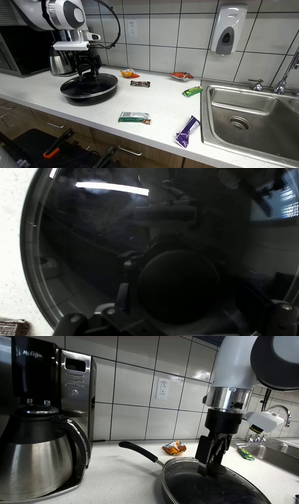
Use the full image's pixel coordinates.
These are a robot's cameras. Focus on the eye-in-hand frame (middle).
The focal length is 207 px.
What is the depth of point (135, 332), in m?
0.090
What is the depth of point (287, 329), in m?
0.090
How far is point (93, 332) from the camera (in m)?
0.106
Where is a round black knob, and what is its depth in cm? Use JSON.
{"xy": [178, 287], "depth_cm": 14.4}
